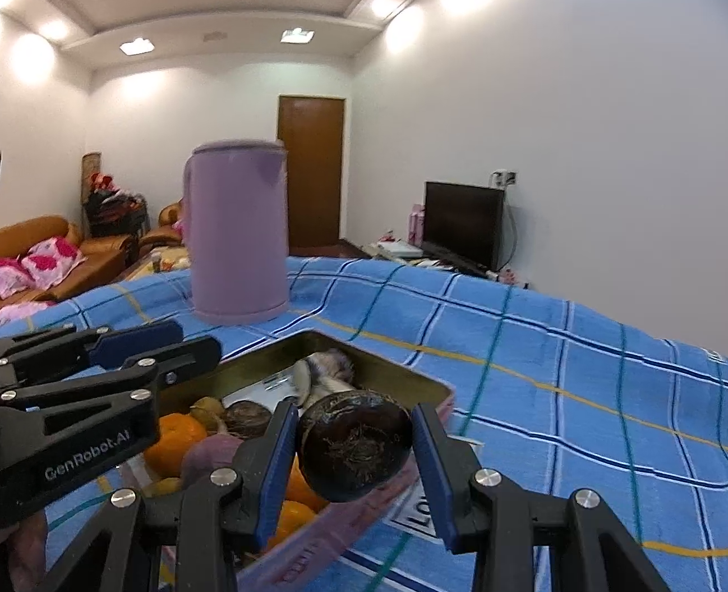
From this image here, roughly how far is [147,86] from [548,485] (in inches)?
195.91

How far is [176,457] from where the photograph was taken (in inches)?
6.33

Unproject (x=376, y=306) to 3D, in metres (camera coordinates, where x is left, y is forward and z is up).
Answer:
(-0.015, 0.422, -0.013)

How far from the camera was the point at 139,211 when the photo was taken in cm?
321.5

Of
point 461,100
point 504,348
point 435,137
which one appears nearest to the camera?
point 504,348

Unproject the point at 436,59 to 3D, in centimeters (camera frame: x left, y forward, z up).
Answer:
(-56.7, 217.1, 184.4)

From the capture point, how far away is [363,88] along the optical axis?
3616mm

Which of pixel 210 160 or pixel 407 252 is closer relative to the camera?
pixel 210 160

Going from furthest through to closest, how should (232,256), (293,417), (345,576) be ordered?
1. (232,256)
2. (345,576)
3. (293,417)

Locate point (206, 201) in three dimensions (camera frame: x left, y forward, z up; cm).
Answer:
(18.7, 37.1, 11.5)

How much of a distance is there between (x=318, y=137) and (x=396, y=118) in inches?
59.98

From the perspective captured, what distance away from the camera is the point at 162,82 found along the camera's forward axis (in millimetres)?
3182

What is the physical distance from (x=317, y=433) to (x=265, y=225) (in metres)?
0.34

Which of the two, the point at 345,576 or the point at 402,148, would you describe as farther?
the point at 402,148

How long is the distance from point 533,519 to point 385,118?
3575 mm

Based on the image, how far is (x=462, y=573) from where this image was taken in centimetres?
13.0

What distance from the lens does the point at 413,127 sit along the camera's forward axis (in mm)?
2631

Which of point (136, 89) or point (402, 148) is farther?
point (136, 89)

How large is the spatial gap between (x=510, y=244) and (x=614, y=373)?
1.59 meters

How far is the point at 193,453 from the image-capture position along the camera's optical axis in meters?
0.15

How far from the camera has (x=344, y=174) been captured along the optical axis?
14.243ft

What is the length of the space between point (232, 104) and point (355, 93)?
1.55 m

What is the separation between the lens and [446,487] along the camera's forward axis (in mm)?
72
